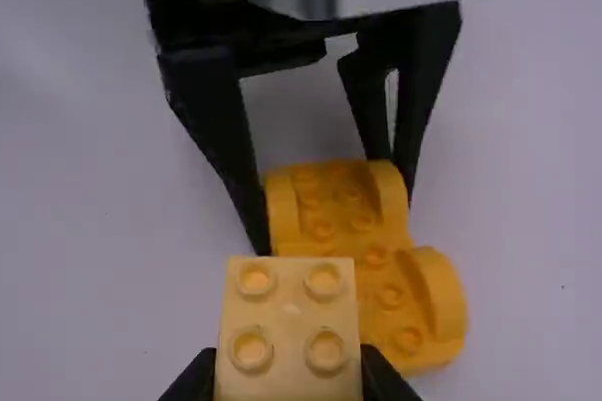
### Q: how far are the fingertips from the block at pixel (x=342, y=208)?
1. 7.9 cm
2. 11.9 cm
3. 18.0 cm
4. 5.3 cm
1. 7.9 cm

